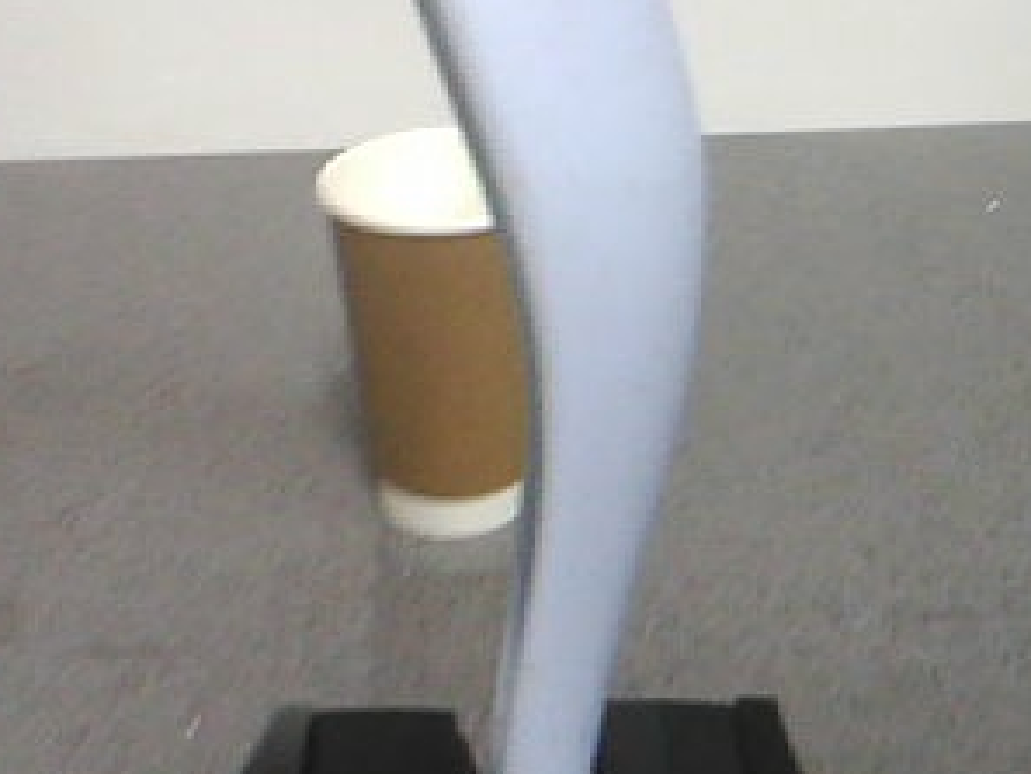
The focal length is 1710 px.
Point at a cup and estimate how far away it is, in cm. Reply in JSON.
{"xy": [428, 282], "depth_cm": 56.0}
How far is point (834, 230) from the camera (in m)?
0.86
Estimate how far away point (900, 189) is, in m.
0.90
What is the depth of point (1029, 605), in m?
0.58
